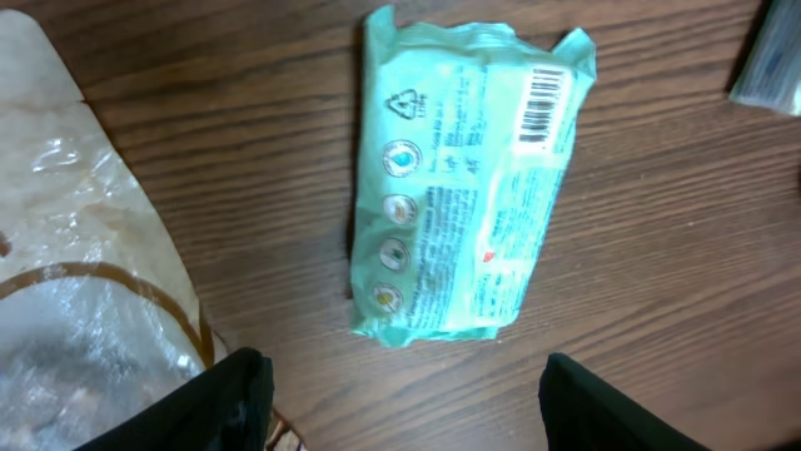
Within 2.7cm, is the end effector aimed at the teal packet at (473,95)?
no
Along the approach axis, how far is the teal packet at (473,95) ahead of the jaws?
6.1cm
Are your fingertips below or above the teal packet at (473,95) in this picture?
below
